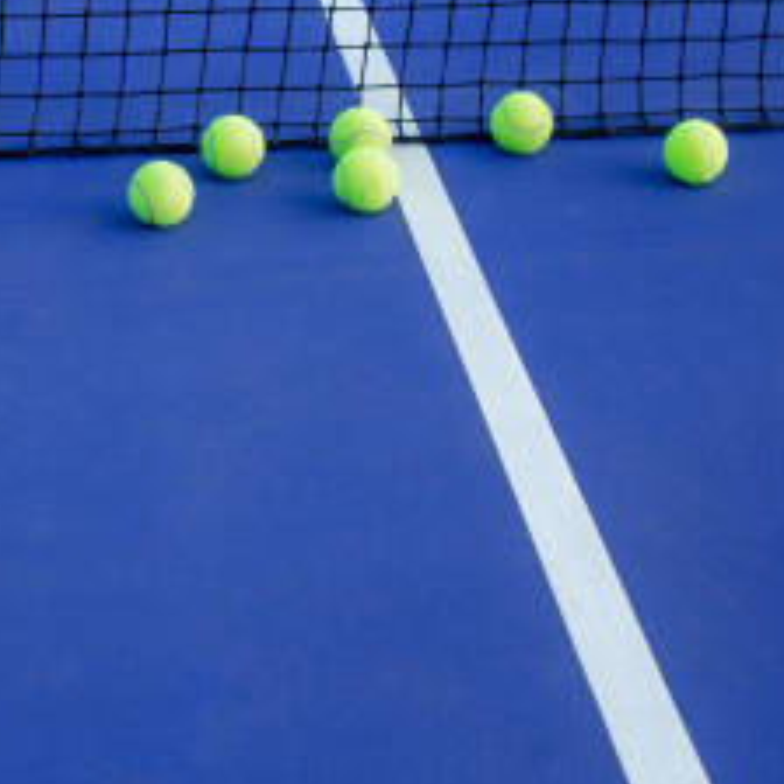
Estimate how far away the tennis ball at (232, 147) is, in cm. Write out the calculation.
Opposite edges: (199, 147), (266, 147)
Actual size ≈ 17.3 cm
Size in the image = 266 - 199 = 67 px
Focal length ≈ 1820 px
Depth = focal length · actual size / size in the image = 1820 · 17.3 / 67 = 469.9 cm
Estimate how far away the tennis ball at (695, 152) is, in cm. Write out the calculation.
Opposite edges: (695, 117), (695, 187)
Actual size ≈ 17.8 cm
Size in the image = 187 - 117 = 70 px
Depth = focal length · actual size / size in the image = 1820 · 17.8 / 70 = 462.8 cm
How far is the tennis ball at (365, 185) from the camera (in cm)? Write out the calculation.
Opposite edges: (367, 145), (367, 215)
Actual size ≈ 17.2 cm
Size in the image = 215 - 145 = 70 px
Depth = focal length · actual size / size in the image = 1820 · 17.2 / 70 = 447.2 cm
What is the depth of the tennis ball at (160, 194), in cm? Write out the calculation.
Opposite edges: (160, 159), (160, 230)
Actual size ≈ 17.4 cm
Size in the image = 230 - 159 = 71 px
Depth = focal length · actual size / size in the image = 1820 · 17.4 / 71 = 446.0 cm
